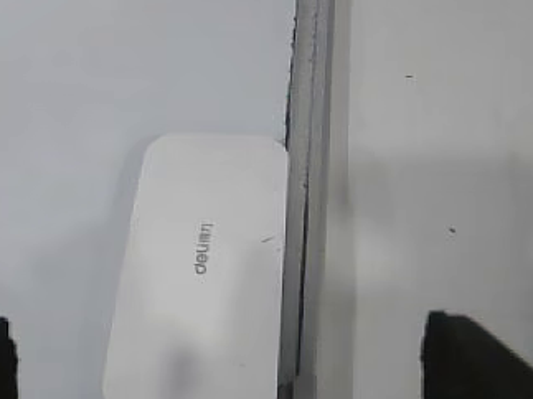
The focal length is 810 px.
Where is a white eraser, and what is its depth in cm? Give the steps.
Location: (198, 281)
Opposite edges: (118, 282), (281, 292)
Size in the image = sqrt((281 - 118)^2 + (292 - 282)^2) = 163 px
True size ≈ 6.3 cm
Depth = focal length * true size / size in the image = 810 * 6.3 / 163 = 31.3 cm
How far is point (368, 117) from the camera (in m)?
0.41
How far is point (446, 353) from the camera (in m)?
0.11
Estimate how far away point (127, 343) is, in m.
0.30
